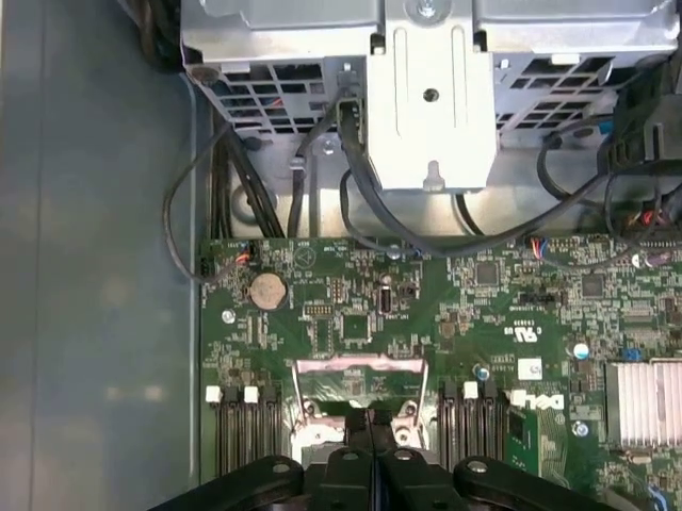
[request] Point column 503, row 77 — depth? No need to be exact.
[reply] approximately 7 inches
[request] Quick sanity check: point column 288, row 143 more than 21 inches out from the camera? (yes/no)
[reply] no
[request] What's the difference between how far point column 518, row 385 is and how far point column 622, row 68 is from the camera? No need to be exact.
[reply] approximately 2 inches
